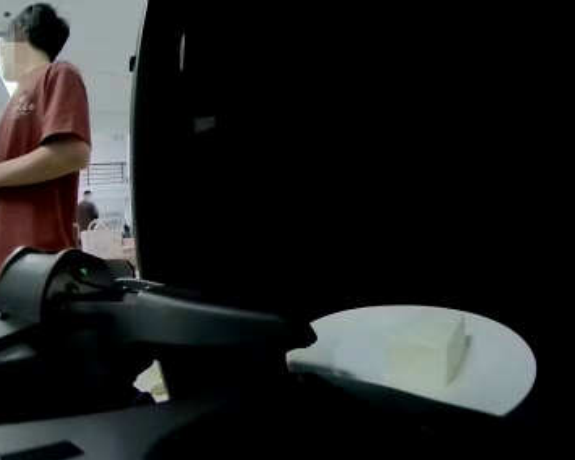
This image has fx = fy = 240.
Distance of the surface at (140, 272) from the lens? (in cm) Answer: ~17.4 cm
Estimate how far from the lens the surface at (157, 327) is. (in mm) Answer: ~82 mm
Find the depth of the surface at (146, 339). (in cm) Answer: ~8.1 cm
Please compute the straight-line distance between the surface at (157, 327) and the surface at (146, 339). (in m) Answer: ~0.007 m
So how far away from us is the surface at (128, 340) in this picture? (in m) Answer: ~0.080 m
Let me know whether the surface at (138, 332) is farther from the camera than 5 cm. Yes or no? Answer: Yes
